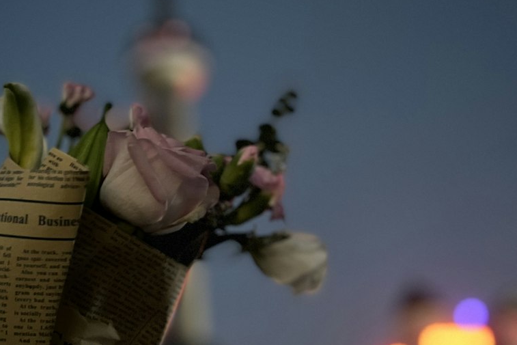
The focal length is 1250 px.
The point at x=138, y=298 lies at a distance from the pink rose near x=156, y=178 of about 6.3 cm.
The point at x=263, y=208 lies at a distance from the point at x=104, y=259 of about 10.2 cm.
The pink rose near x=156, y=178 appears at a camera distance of 60.3 cm.
